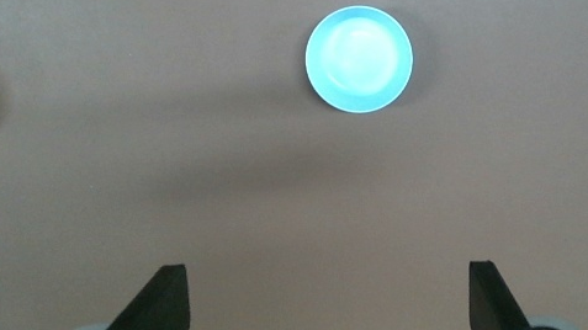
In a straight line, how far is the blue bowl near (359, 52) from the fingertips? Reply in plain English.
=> From the fingertips, the distance to the blue bowl near (359, 52) comes to 424 millimetres.
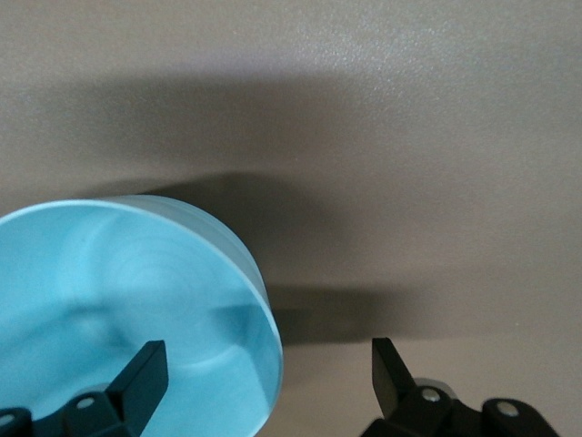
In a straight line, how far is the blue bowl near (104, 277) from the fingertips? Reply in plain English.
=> From the fingertips, the distance to the blue bowl near (104, 277) comes to 84 millimetres.
